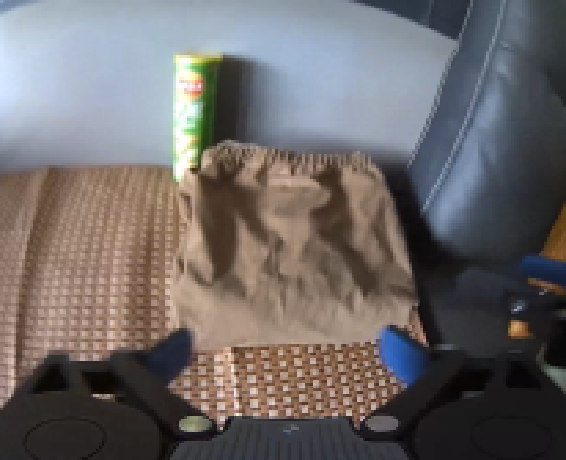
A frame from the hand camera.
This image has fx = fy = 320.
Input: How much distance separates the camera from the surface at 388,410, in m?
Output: around 0.061 metres
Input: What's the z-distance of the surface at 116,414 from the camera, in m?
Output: around 0.054 metres
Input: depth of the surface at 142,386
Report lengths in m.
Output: around 0.070 metres
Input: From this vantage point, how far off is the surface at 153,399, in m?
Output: around 0.065 metres
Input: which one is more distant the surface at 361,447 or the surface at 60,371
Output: the surface at 60,371
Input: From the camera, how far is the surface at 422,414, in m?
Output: around 0.059 metres
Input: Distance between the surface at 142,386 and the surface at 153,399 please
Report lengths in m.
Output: around 0.007 metres
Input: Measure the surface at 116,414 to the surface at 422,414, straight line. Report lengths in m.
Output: around 0.070 metres
